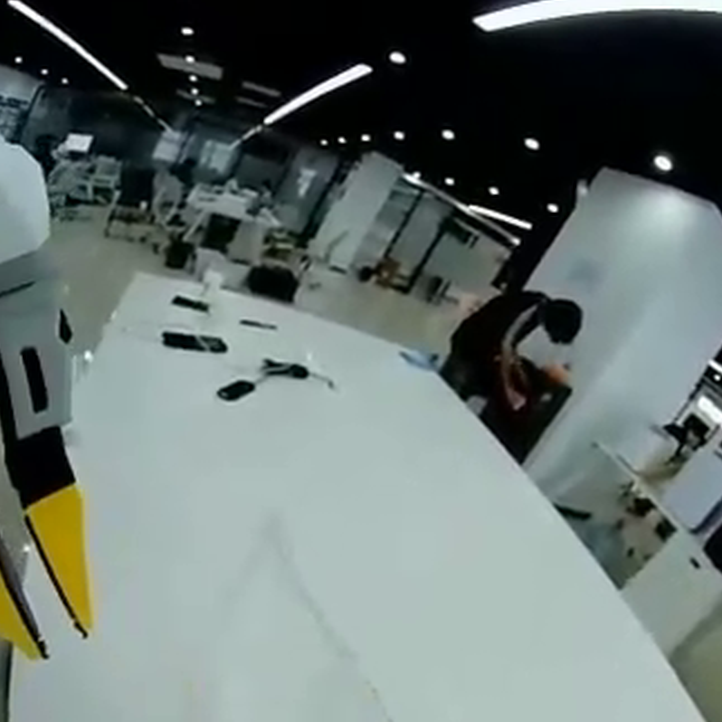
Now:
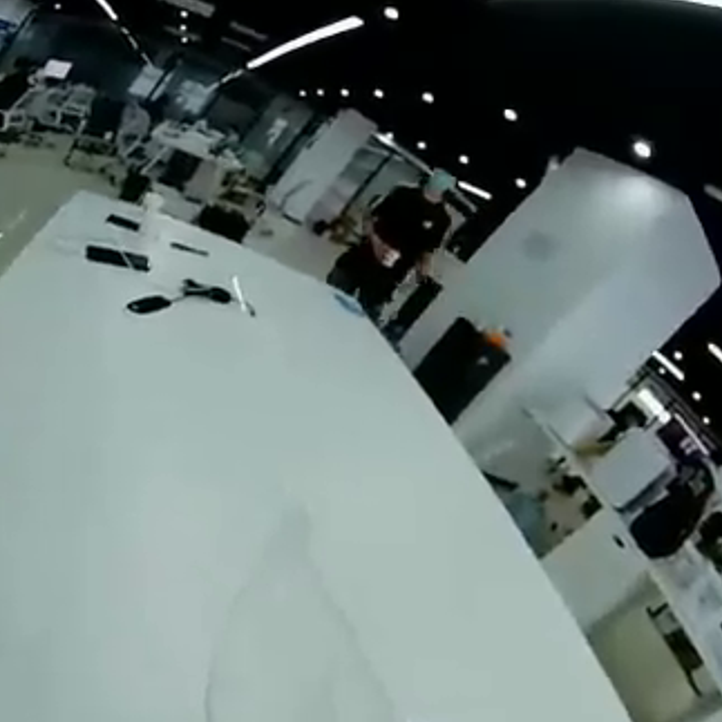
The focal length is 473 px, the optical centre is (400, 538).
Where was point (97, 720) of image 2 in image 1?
out of view
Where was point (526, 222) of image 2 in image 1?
[568, 250]
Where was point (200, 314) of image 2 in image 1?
[284, 392]
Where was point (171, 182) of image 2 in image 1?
[213, 245]
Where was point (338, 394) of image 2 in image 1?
[422, 458]
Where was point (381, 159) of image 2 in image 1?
[412, 199]
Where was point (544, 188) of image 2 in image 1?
[578, 214]
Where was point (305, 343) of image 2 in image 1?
[383, 409]
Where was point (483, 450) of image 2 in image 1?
[556, 485]
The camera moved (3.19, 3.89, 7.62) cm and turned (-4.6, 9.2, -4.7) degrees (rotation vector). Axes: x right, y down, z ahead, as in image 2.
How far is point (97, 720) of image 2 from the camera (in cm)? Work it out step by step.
In image 1: out of view, so can't triangulate
Estimated depth ≈ 29.9 cm
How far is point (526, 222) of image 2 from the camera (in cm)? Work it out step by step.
In image 1: (568, 250)
Lens distortion: too large to triangulate
Estimated depth ≈ 270.3 cm
